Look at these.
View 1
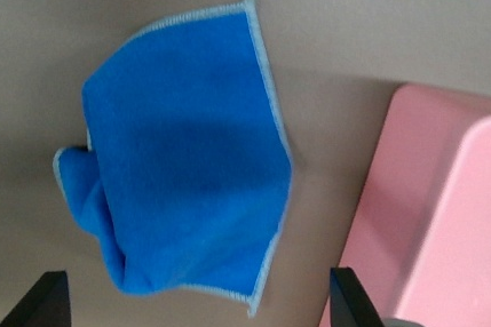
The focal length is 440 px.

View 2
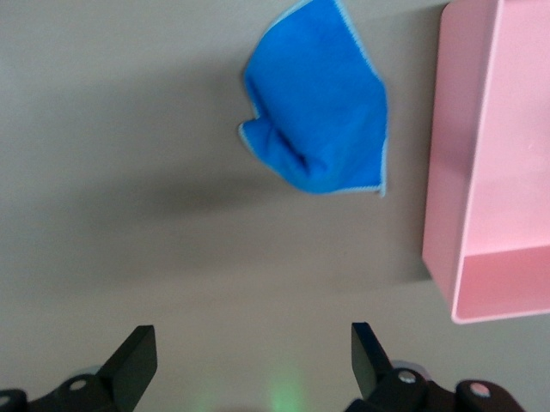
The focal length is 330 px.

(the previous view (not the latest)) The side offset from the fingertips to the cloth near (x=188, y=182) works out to 1.3 centimetres to the left.
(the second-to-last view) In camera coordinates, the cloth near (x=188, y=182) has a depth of 25.7 centimetres.
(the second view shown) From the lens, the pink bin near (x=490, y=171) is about 39.0 centimetres away.
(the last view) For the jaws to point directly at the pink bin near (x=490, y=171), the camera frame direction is up.
